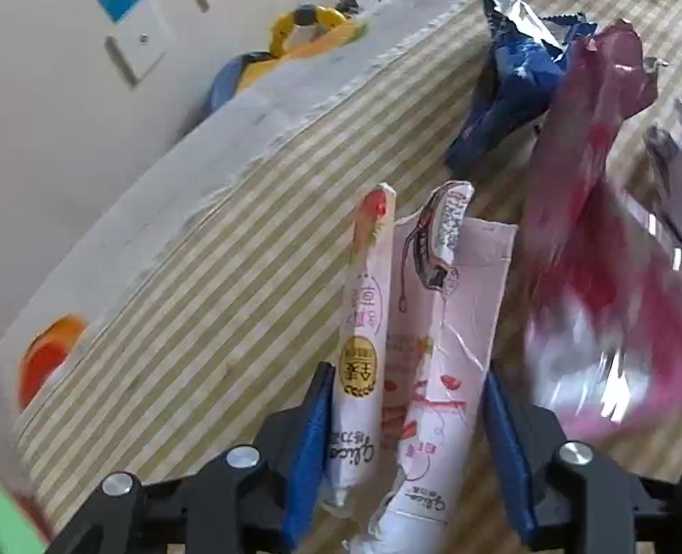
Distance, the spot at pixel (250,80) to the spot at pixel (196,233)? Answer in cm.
50.9 cm
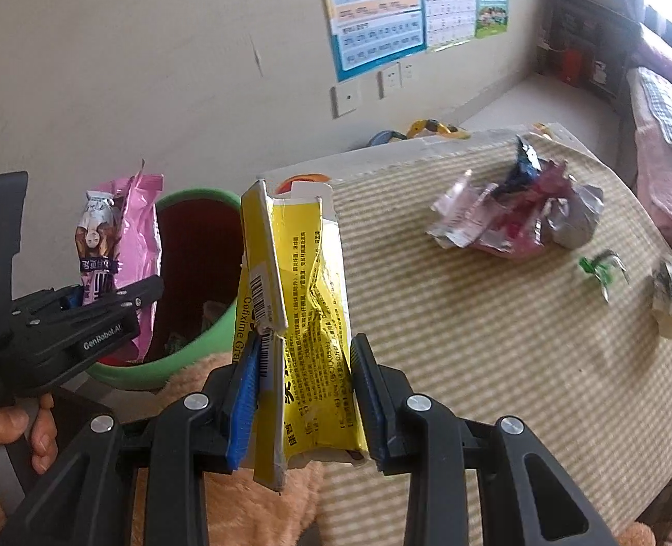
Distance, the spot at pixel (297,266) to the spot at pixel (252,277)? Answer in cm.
1.8 cm
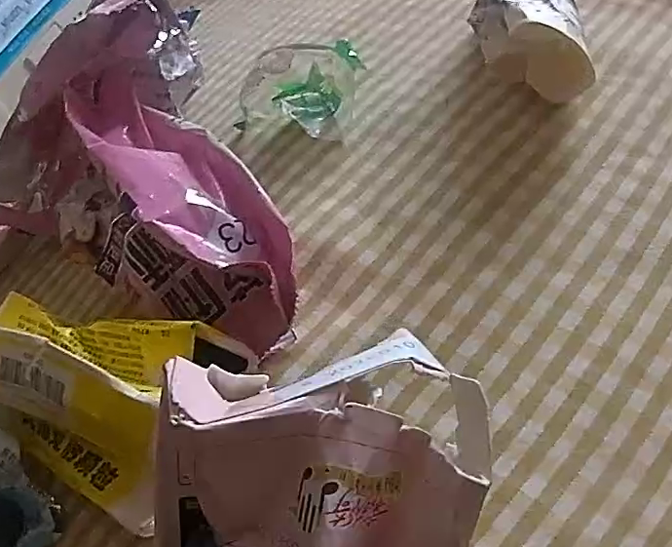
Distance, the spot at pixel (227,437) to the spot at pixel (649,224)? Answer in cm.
15.3 cm
